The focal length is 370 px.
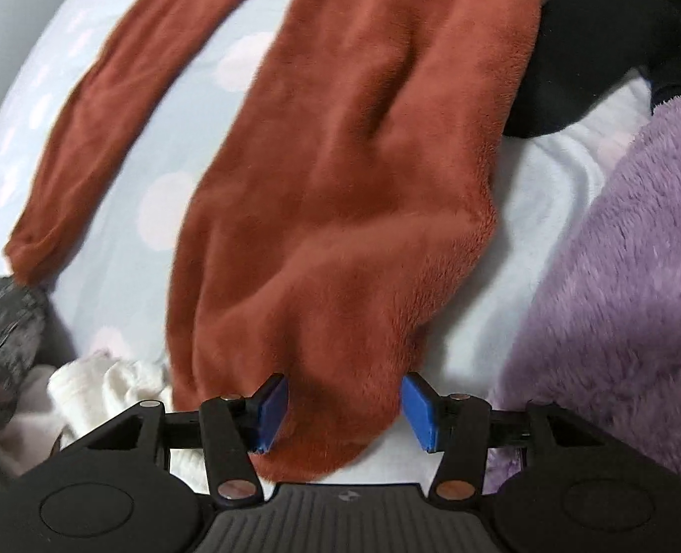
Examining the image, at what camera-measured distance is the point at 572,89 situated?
7.32 inches

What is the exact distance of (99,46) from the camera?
1.300 ft

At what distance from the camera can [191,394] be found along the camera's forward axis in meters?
0.21

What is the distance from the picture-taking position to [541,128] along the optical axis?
0.637ft

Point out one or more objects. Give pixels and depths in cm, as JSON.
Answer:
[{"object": "rust sweater", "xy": [345, 170], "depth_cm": 20.5}]

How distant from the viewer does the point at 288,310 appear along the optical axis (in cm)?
18.3

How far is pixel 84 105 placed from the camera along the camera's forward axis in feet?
1.10

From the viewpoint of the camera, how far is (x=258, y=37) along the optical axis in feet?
0.91

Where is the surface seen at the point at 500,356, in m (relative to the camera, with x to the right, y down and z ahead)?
(0.087, 0.043, 0.182)

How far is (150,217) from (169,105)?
0.11 meters

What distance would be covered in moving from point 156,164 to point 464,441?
31.9cm

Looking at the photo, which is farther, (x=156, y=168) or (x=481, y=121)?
(x=156, y=168)

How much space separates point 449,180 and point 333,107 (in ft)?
0.33

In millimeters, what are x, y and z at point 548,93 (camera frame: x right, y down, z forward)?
(133, -121, 189)

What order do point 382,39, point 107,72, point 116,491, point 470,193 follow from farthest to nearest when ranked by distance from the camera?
point 107,72, point 382,39, point 470,193, point 116,491

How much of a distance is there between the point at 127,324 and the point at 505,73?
33.2cm

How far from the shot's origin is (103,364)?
229 millimetres

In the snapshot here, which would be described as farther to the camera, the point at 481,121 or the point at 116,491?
the point at 481,121
